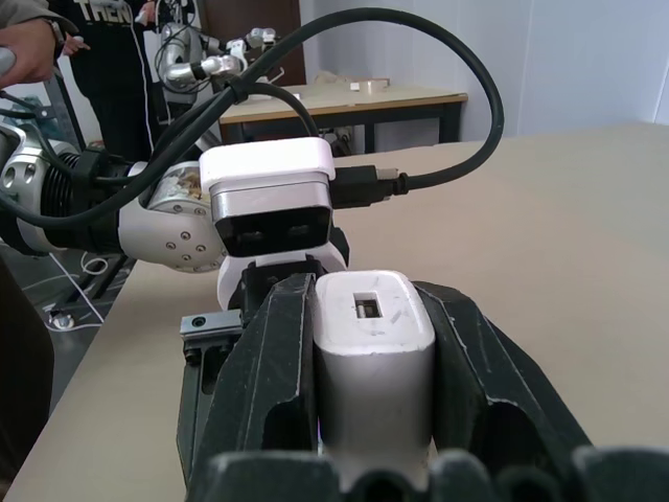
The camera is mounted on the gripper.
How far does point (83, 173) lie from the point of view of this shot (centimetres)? Approximately 22.9 centimetres.
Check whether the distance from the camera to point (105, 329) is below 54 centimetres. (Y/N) Y.
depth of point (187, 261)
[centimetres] Approximately 26.1 centimetres.
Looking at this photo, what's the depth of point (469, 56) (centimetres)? Approximately 19.2 centimetres.
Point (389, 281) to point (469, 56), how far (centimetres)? Approximately 15.1 centimetres.
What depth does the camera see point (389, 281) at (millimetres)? Approximately 90 millimetres.
